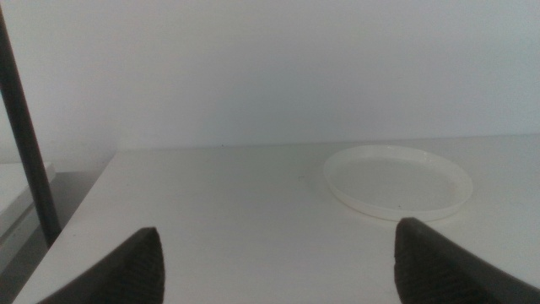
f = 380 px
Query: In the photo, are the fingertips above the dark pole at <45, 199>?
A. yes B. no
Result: B
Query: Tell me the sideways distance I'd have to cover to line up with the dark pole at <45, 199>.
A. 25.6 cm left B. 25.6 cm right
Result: A
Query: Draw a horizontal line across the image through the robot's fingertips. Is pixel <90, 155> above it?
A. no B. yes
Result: B
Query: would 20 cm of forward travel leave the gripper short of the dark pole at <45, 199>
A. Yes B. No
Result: A
